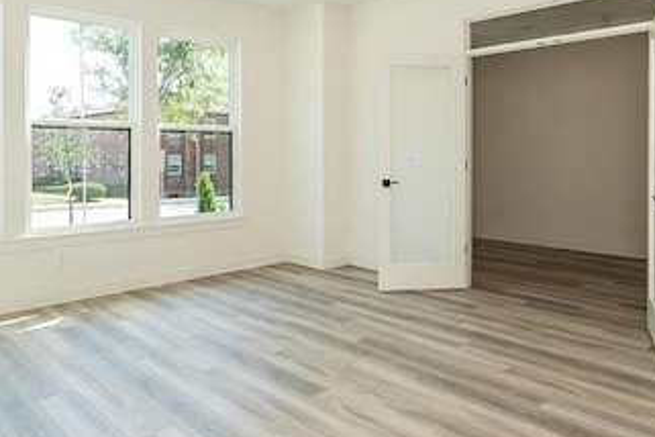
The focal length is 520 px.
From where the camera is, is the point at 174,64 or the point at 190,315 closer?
the point at 190,315

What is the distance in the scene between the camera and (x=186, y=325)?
4.16 m

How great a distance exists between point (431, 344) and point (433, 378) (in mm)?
549

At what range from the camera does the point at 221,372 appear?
10.9 feet

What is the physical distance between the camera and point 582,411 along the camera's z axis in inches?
107

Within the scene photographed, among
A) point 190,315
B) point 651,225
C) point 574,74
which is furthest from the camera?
point 574,74

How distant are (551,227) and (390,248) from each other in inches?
129

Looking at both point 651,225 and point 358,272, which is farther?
point 358,272

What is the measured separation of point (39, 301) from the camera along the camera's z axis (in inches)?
186

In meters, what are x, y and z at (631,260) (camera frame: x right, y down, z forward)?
(3.71, 0.48, 6.27)

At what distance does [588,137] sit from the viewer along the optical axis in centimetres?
665

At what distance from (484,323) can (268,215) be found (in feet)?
9.80

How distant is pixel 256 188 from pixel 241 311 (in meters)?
1.93

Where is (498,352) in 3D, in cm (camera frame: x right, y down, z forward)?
(113, 85, 351)

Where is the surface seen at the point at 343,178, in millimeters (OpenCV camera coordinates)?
(213, -495, 6077)

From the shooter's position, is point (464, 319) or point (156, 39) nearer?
point (464, 319)

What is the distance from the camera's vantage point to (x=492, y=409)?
278 cm

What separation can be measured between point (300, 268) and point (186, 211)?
1406 millimetres

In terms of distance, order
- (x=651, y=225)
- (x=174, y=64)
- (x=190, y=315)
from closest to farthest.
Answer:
1. (x=651, y=225)
2. (x=190, y=315)
3. (x=174, y=64)

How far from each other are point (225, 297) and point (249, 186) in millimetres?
1522

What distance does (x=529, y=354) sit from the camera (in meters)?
3.46

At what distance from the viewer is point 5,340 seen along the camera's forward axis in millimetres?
3939

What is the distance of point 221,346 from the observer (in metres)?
3.73
